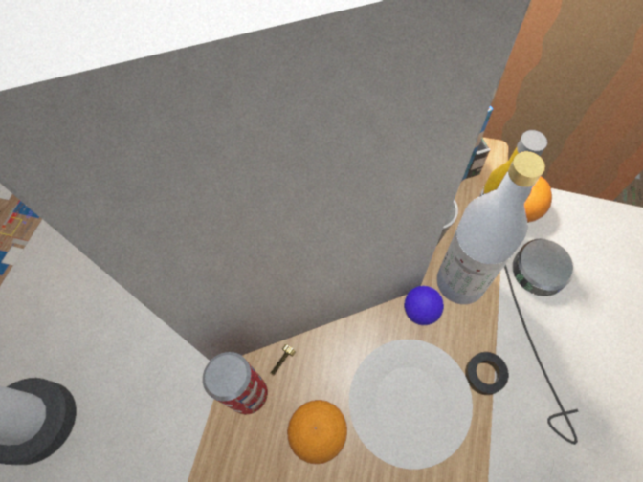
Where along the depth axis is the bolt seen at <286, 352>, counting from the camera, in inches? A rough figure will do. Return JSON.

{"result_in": 26}

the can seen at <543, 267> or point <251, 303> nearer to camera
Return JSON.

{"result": "point <251, 303>"}

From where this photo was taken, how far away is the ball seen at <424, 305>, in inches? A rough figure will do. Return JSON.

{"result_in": 25}

